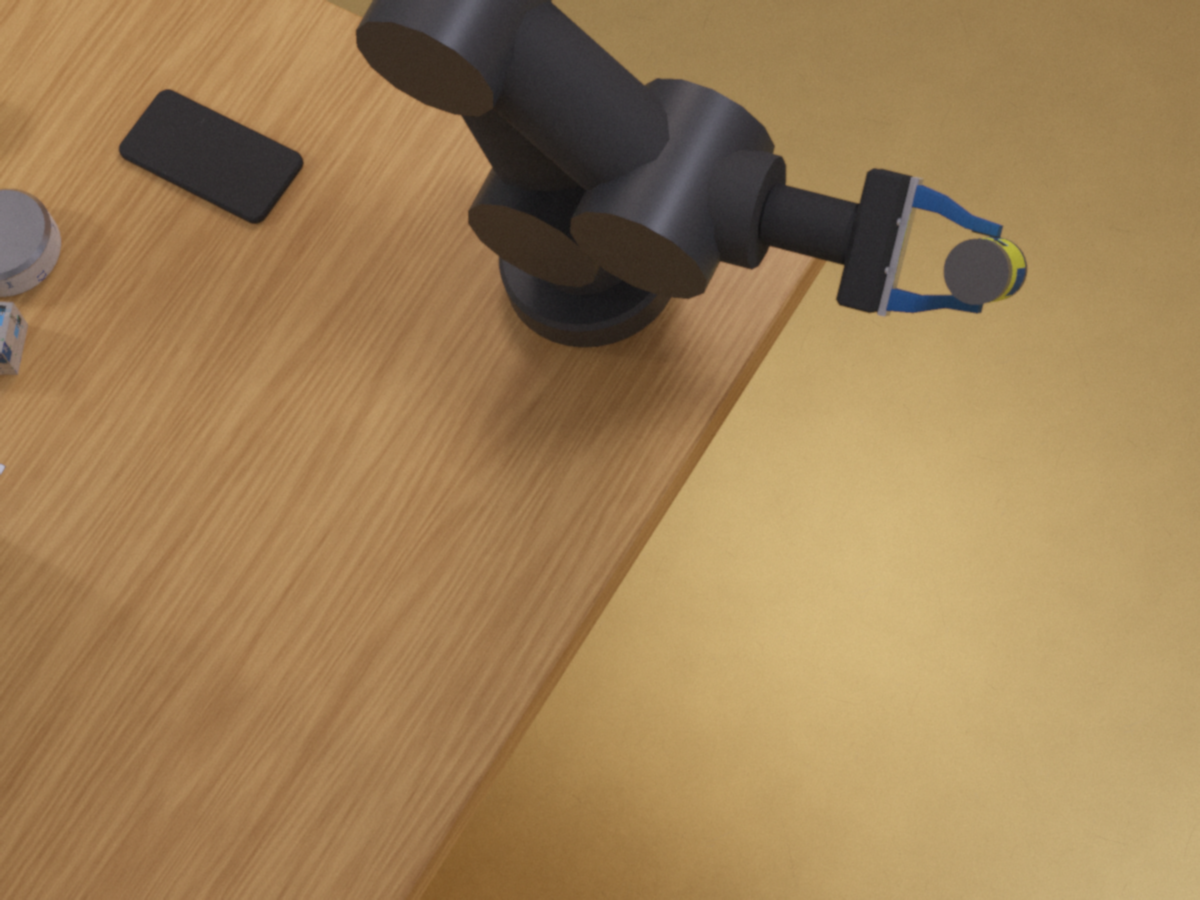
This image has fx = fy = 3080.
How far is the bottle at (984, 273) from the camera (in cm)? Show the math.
Real span ≈ 4.3 cm
Opposite edges: (980, 238), (989, 302)
Apparent span = sqrt((989 - 980)^2 + (302 - 238)^2) = 65 px
Depth = focal length * real span / apparent span = 3080 * 4.3 / 65 = 203.8 cm
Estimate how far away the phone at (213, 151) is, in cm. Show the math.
Real span ≈ 7.2 cm
Opposite edges: (192, 193), (230, 118)
Apparent span = sqrt((230 - 192)^2 + (193 - 118)^2) = 84 px
Depth = focal length * real span / apparent span = 3080 * 7.2 / 84 = 264.0 cm
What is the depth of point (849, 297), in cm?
210.3
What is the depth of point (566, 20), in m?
2.100
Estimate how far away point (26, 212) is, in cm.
246.3
